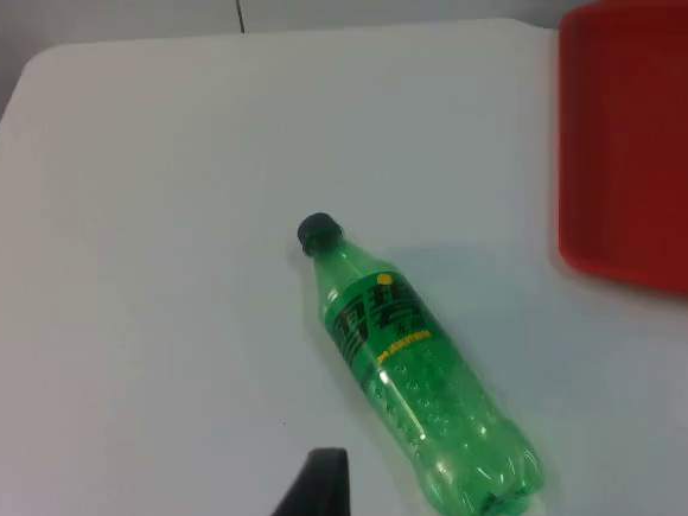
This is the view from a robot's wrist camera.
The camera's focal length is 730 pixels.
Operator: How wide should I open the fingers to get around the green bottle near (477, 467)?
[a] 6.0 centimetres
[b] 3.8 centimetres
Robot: [a]
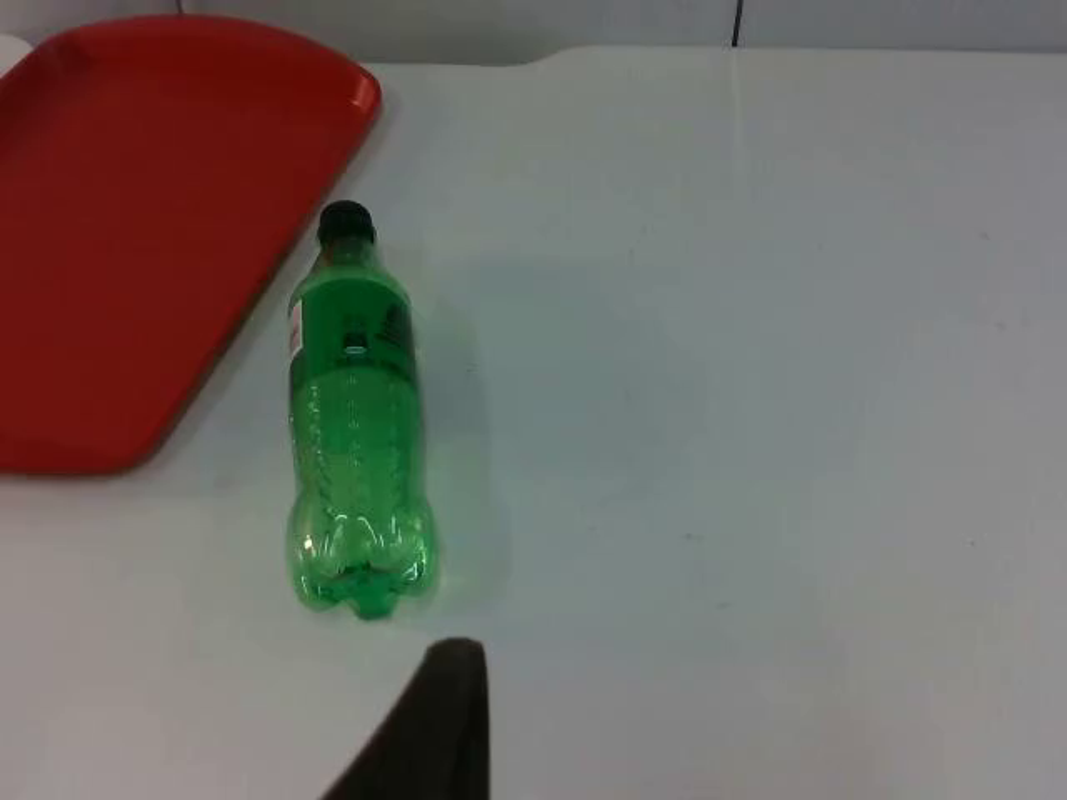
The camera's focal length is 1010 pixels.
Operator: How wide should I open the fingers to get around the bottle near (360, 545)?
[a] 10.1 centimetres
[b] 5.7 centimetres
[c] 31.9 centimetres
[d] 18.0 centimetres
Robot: [b]
